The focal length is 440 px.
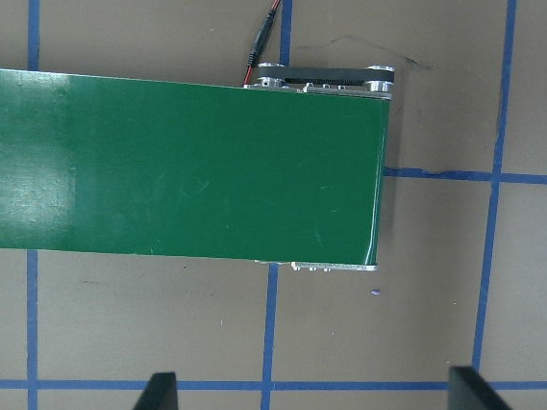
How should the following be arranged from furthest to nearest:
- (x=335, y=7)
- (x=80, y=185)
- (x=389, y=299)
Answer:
1. (x=389, y=299)
2. (x=335, y=7)
3. (x=80, y=185)

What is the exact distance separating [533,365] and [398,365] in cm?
16.3

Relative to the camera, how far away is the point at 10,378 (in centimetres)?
45.9

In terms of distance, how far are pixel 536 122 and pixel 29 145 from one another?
50.2cm

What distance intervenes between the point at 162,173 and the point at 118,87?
80 mm

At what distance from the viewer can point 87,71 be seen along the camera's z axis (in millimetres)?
434

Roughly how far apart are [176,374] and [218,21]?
36.7cm

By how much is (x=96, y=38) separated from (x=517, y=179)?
1.511ft

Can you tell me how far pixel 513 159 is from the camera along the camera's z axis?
1.580 feet

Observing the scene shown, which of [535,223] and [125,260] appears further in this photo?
[535,223]

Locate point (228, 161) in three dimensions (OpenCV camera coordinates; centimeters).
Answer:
(-3.9, -3.8, 38.8)

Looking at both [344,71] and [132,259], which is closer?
[344,71]

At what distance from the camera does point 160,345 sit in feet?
1.539

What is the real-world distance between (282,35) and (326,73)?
8.4cm

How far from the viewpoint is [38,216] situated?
1.244ft

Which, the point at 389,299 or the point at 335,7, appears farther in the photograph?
the point at 389,299

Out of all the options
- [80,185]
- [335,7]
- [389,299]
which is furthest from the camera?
[389,299]

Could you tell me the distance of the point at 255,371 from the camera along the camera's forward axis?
1.578 ft

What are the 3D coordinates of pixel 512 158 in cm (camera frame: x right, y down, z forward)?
(26.0, -5.1, 48.1)

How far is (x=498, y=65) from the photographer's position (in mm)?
470

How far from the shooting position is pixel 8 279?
44.8 cm

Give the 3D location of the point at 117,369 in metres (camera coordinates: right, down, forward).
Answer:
(-0.164, 0.173, 0.468)

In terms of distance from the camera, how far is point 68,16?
0.428 m
